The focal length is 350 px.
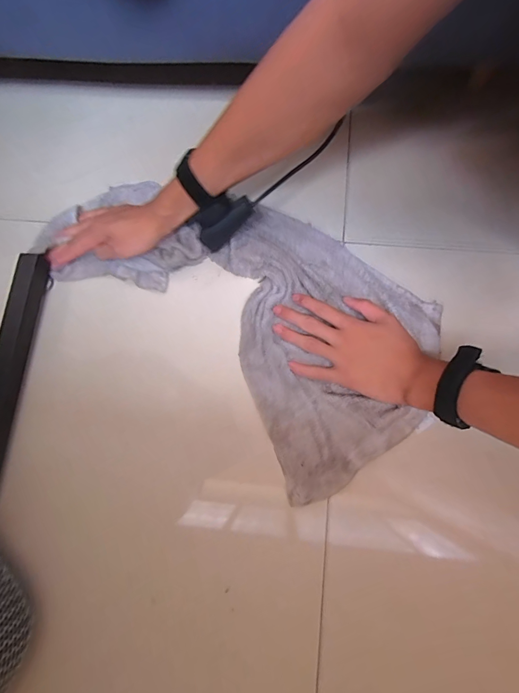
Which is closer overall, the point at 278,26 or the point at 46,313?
the point at 278,26

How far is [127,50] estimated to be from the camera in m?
0.400

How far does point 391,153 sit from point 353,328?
0.827ft

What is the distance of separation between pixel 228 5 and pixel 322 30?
0.548 ft

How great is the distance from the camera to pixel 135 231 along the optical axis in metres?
0.410

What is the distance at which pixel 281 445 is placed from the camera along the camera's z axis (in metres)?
0.394

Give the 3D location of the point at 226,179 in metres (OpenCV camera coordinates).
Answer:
(-0.034, -0.172, 0.365)

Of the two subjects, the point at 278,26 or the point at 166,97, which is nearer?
the point at 278,26

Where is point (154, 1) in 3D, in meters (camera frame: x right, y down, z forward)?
(-0.102, -0.335, 0.345)

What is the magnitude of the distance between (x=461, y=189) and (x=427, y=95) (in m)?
0.124

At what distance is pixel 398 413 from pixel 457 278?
0.599 ft

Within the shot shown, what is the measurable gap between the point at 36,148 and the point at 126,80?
166 millimetres

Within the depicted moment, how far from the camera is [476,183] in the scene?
469 mm

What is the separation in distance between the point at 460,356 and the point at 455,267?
0.163 m

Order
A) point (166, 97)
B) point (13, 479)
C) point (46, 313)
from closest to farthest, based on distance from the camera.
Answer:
1. point (13, 479)
2. point (46, 313)
3. point (166, 97)

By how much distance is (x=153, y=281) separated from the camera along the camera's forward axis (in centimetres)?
44.3

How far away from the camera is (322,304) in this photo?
41.4 cm

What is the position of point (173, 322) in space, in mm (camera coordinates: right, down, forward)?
(-121, -33, 499)

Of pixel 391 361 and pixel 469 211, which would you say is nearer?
pixel 391 361

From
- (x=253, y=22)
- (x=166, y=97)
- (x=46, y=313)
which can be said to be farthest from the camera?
(x=166, y=97)

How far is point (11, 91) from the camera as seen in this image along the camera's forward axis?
518 millimetres

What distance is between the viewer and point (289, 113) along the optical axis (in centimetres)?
29.6

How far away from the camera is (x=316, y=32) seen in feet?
0.823
